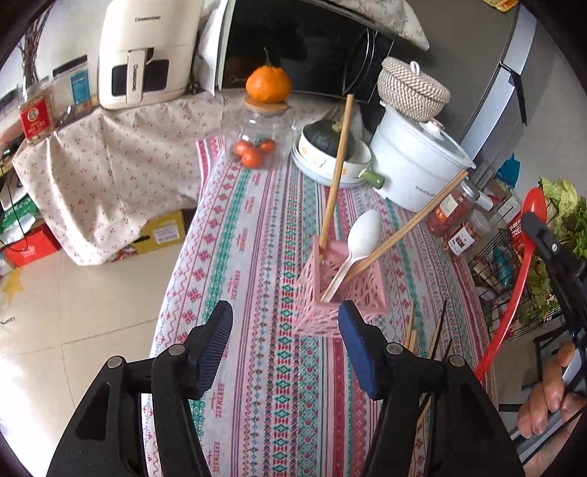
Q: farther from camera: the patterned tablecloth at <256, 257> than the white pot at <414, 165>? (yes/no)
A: No
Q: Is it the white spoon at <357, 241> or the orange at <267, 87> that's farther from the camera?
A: The orange
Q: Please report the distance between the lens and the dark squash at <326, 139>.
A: ~14.9 inches
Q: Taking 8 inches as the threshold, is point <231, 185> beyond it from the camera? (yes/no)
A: Yes
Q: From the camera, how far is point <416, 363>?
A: ~2.5 inches
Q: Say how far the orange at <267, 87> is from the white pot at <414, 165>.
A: ~12.2 inches
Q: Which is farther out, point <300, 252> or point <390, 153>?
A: Point <390, 153>
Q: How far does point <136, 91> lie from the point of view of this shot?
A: ~10.9 inches
